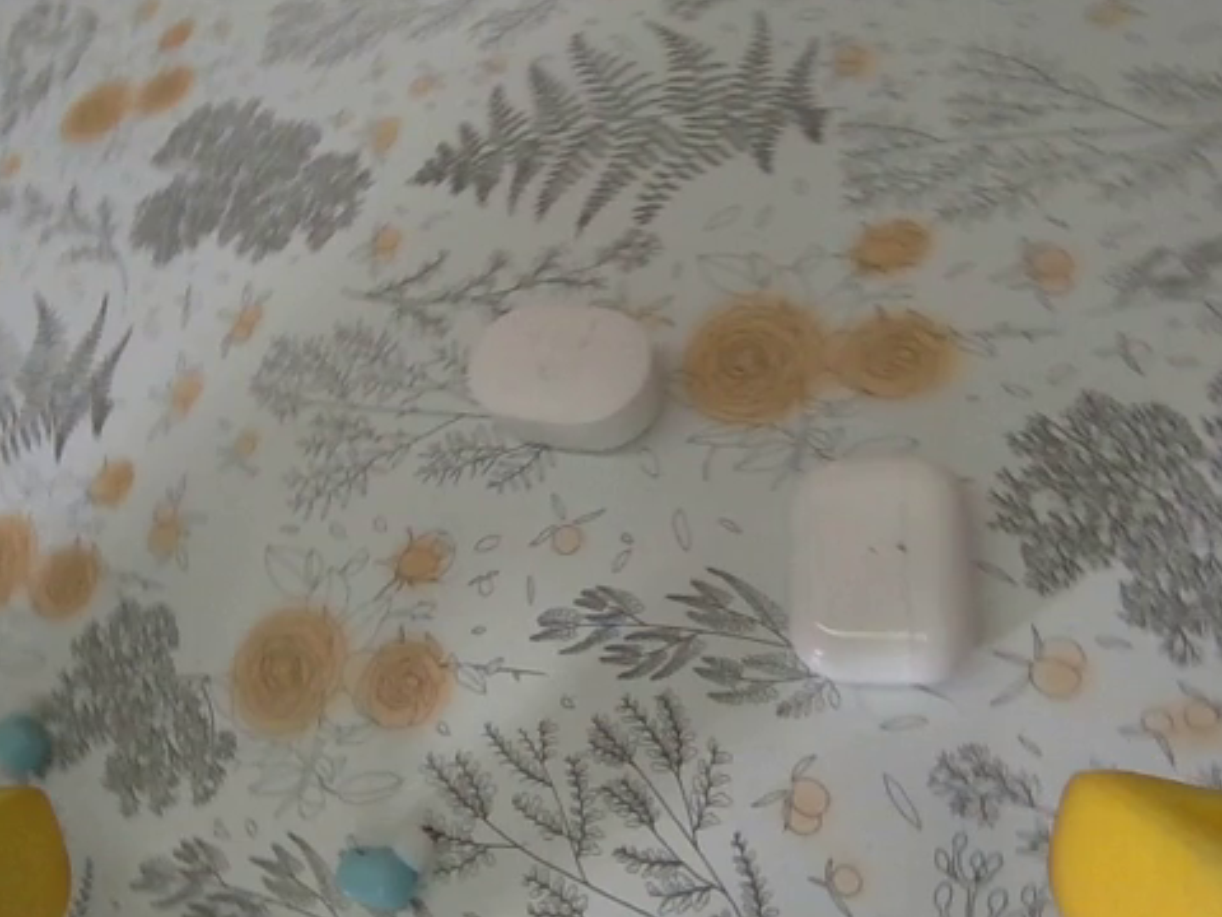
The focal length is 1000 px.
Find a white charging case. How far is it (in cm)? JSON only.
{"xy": [882, 594], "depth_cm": 24.1}
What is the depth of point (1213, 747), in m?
0.222
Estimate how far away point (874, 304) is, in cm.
30.0
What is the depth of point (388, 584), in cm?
31.4
